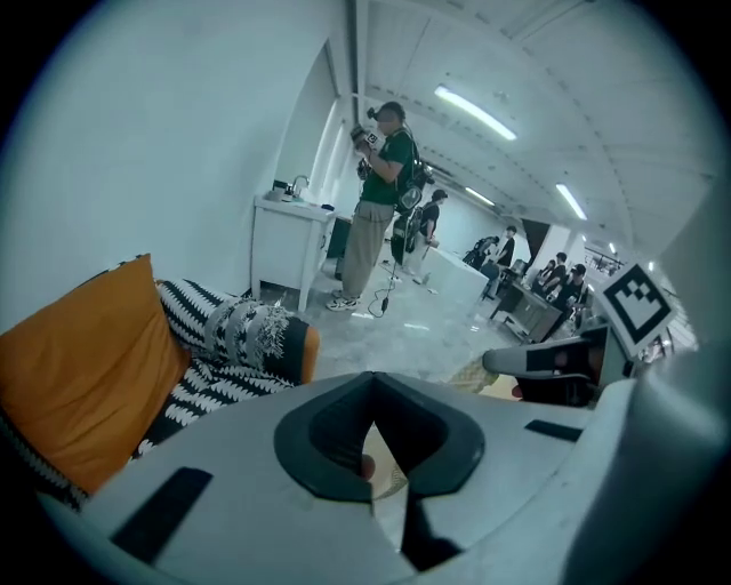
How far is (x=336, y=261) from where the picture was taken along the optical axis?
102.96 inches

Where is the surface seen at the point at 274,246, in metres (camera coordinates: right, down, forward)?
(-0.652, -0.309, 1.106)

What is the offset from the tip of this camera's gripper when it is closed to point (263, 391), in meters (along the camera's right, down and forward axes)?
(-0.306, 0.235, 0.298)

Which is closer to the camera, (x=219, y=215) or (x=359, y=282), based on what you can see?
(x=219, y=215)

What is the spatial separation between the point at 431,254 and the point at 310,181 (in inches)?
104.52

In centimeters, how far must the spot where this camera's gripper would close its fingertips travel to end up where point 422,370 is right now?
127.6

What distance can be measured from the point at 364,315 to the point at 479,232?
522.1 centimetres

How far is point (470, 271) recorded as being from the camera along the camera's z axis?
2.627m

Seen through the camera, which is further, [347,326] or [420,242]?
[420,242]

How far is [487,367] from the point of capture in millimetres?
157

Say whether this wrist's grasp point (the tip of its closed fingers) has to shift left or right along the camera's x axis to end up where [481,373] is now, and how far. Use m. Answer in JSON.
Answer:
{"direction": "right", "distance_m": 0.121}

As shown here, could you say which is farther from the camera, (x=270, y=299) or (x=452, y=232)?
(x=452, y=232)

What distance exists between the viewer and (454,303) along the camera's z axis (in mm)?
2647

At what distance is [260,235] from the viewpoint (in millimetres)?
1059

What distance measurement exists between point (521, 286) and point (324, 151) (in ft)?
12.438

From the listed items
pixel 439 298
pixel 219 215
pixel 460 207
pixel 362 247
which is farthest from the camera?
pixel 460 207

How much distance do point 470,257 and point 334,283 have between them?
12.127 feet

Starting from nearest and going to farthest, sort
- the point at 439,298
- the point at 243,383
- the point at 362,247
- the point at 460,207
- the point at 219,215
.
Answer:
the point at 243,383, the point at 219,215, the point at 362,247, the point at 439,298, the point at 460,207

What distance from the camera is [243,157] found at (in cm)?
67.5

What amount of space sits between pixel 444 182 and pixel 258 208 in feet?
16.884

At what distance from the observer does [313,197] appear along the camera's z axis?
255.9cm

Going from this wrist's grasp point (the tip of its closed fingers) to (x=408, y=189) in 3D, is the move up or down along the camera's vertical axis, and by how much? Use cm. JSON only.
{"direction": "up", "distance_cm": 73.8}

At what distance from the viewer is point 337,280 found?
2.065m

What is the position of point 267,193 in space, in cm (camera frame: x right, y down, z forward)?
(-72.9, -70.7, 106.3)

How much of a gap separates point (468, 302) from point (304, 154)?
344.8cm

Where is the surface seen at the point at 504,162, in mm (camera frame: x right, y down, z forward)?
(2699, -2528, 2410)

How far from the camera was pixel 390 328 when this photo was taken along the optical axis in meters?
1.545
